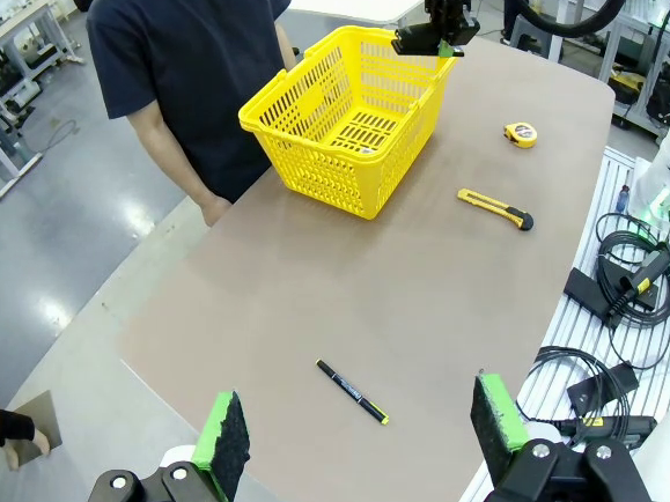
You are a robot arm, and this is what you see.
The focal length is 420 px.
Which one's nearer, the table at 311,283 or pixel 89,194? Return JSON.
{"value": "table at 311,283"}

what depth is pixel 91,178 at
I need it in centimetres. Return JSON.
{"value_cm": 233}

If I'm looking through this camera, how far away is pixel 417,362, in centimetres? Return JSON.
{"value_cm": 58}

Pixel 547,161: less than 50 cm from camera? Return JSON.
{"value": false}

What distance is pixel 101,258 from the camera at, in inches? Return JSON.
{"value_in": 77}

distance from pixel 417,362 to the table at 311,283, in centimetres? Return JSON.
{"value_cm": 21}

